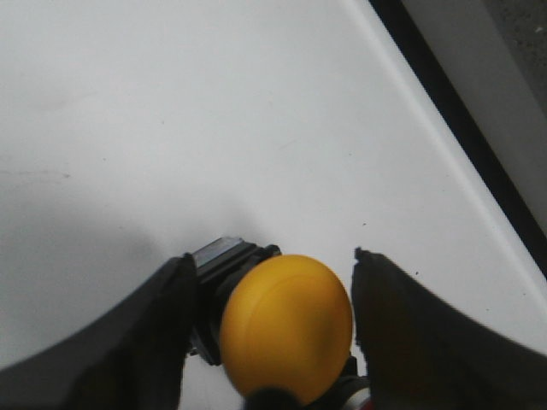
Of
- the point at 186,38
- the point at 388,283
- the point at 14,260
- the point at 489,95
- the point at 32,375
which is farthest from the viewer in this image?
the point at 489,95

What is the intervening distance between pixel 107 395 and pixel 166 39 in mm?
141

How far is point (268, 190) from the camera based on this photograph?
19.0cm

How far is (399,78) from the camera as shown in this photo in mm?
231

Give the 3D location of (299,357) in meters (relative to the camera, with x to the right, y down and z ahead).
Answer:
(0.006, 0.043, 0.107)

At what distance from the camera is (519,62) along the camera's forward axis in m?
0.193

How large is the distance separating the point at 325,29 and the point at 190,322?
0.518ft

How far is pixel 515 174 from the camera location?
9.83 inches

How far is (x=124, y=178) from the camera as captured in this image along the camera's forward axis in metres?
0.162

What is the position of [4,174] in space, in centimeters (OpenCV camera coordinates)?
(-9.2, -0.4, 14.4)

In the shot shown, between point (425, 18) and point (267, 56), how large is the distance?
8.9 centimetres

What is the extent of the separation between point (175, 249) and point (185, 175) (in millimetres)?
31

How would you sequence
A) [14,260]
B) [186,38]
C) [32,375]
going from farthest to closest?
1. [186,38]
2. [14,260]
3. [32,375]

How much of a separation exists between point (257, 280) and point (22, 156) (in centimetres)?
9.8

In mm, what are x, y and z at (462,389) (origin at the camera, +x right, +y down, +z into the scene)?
(29, 31, 65)

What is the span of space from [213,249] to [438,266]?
5.53 inches

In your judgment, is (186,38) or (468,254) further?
(468,254)

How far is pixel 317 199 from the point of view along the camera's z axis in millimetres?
202

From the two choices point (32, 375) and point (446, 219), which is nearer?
point (32, 375)

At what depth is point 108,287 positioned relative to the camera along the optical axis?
157mm

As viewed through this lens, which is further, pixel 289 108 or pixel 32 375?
pixel 289 108

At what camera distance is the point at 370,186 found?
21.8 cm

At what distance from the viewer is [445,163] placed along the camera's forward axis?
24.5 centimetres
